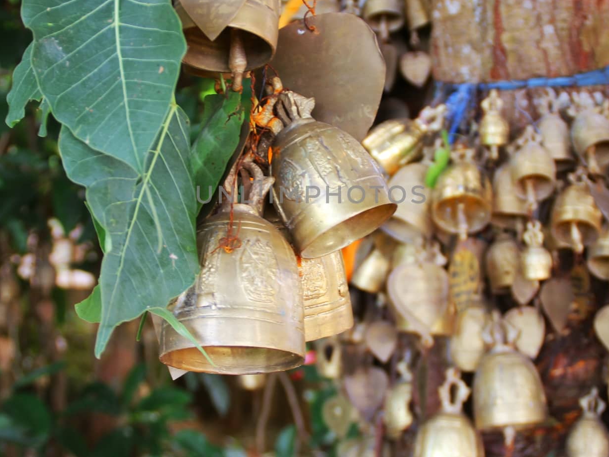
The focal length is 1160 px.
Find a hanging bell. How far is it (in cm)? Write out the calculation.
Position in the image: (240, 294)
Endpoints: (230, 373), (249, 153)
Apparent size = √((249 − 230)² + (373 − 153)²) = 221 px
True size ≈ 15.6 cm
Distance from the camera = focal length × true size ÷ apparent size = 1160 × 15.6 ÷ 221 = 81.9 cm
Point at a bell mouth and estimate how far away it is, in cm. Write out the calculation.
Position in the image: (231, 359)
Endpoints: (160, 359), (303, 361)
Apparent size = √((303 − 160)² + (361 − 359)²) = 143 px
True size ≈ 10.7 cm
Distance from the camera = focal length × true size ÷ apparent size = 1160 × 10.7 ÷ 143 = 86.8 cm
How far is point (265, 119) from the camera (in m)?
0.898
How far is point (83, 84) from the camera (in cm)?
75.7
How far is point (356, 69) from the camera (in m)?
0.938
